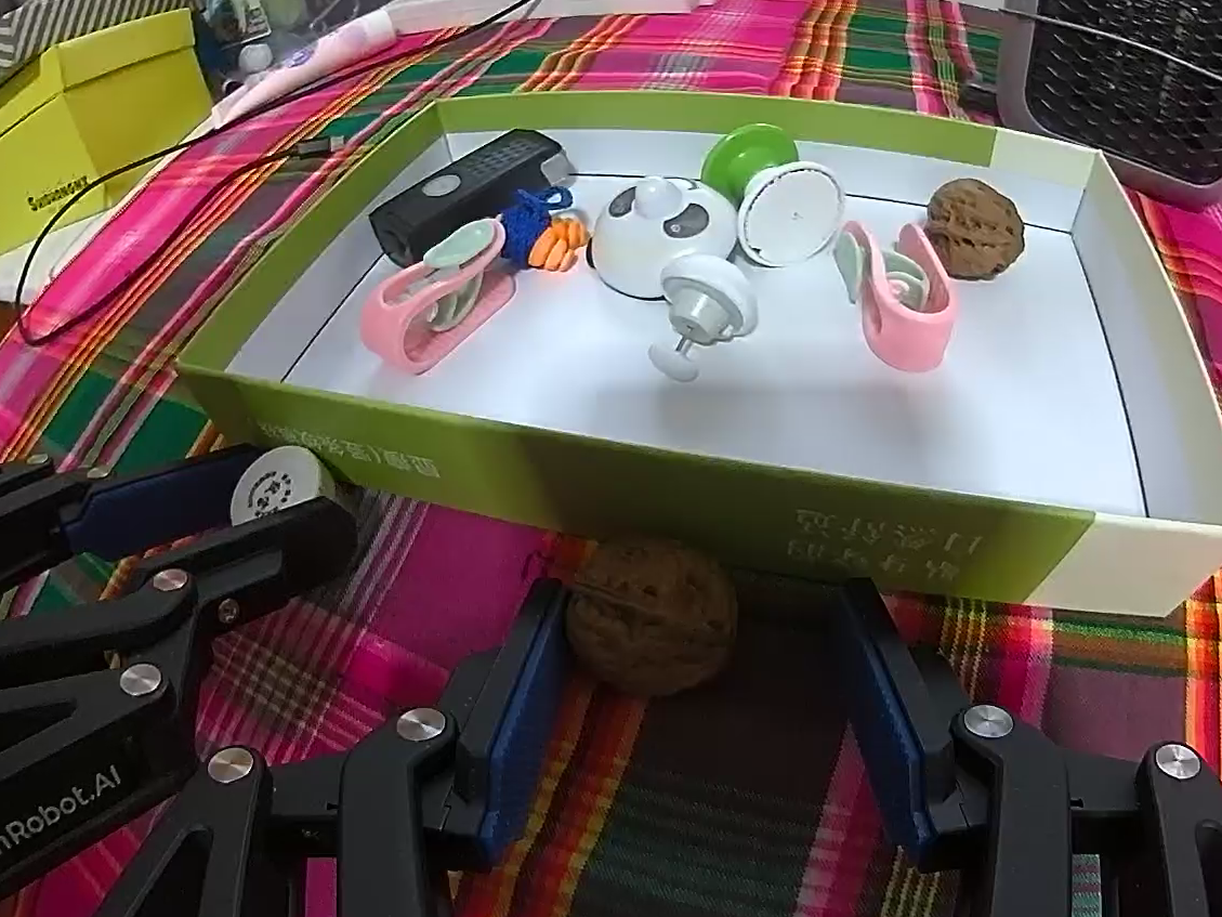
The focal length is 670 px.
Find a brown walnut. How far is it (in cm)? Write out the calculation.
Position in the image: (653, 628)
Endpoints: (565, 622), (737, 609)
Size in pixels = sqrt((737 - 565)^2 + (622 - 609)^2) = 172 px
Actual size: about 3.0 cm
Depth = focal length * actual size / size in pixels = 670 * 3.0 / 172 = 11.7 cm
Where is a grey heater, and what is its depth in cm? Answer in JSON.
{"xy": [1145, 27], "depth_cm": 17.1}
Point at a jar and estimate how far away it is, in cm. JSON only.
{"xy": [274, 493], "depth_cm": 12.8}
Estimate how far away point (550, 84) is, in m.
0.30
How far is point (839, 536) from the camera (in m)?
0.11
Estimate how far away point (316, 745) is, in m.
0.11
